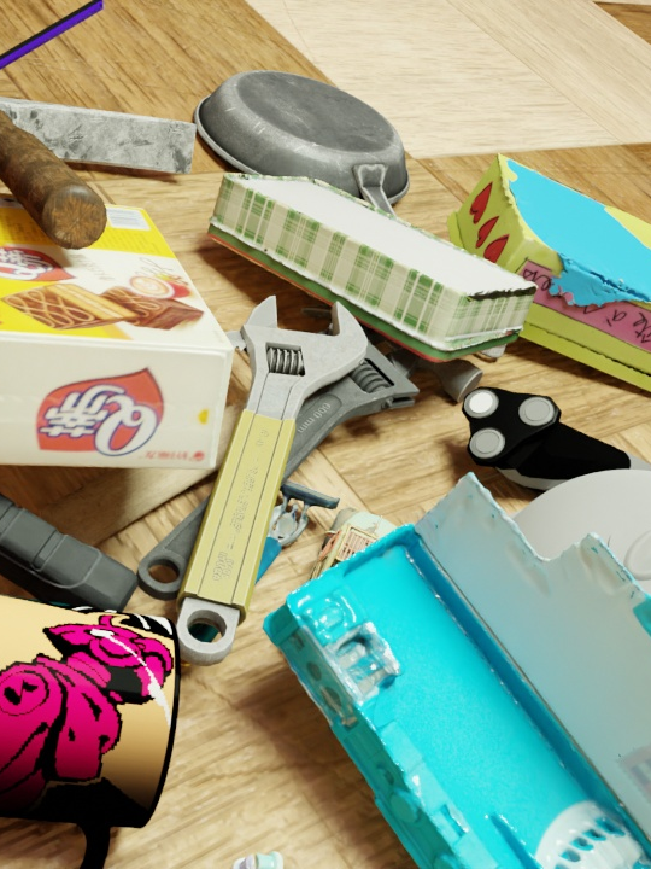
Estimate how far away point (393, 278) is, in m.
0.71
